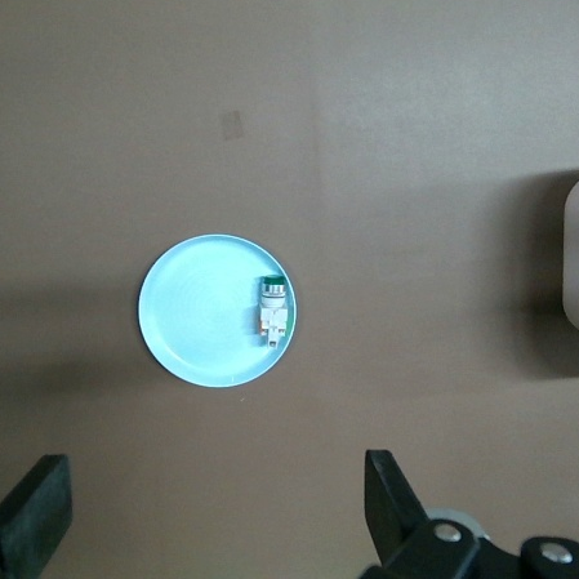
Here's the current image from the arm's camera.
jaw tips to the blue plate at (x=197, y=328) forward along the tool axis ... 17.2 inches
left or right from the gripper to the blue plate at (x=197, y=328) ... Left
fingertips to the small white-and-green component at (x=272, y=311) along approach axis ... 16.0 inches
